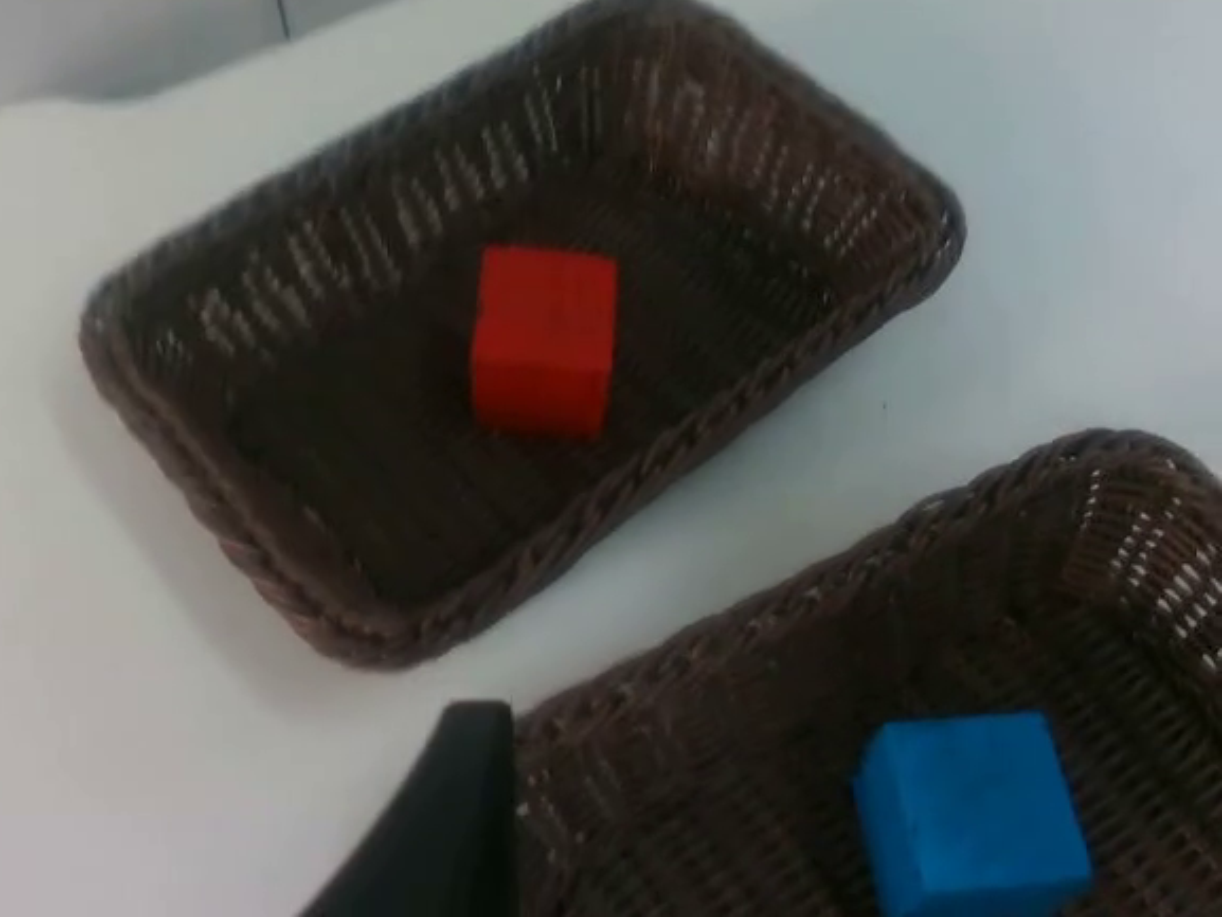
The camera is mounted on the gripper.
The true width of the red cube at pixel <545, 339> is 49 millimetres.
Comparing how far the red cube at pixel <545, 339> and the blue cube at pixel <968, 812> are from the camera, the farther is the red cube.
The vector from the blue cube at pixel <968, 812> to the red cube at pixel <545, 339> has a length of 203 millimetres.
